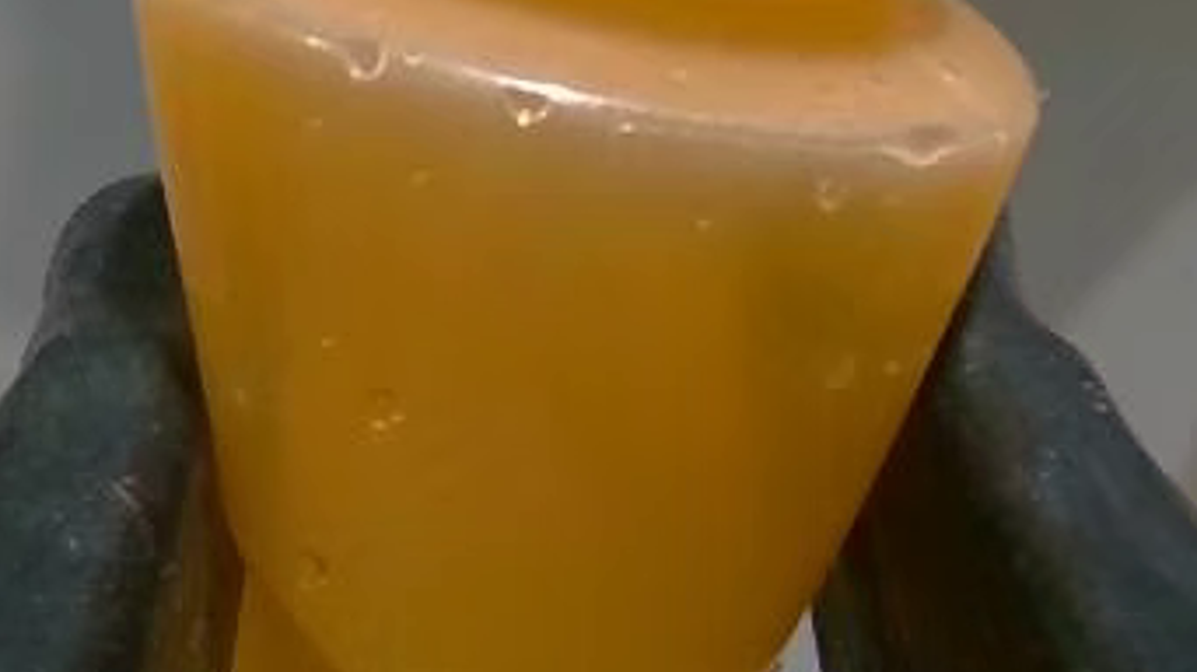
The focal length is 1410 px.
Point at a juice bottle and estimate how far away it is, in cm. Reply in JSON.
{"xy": [589, 159], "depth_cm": 5.8}
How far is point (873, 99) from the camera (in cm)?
6.2
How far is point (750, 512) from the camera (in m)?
0.070
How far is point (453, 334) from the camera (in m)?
0.063
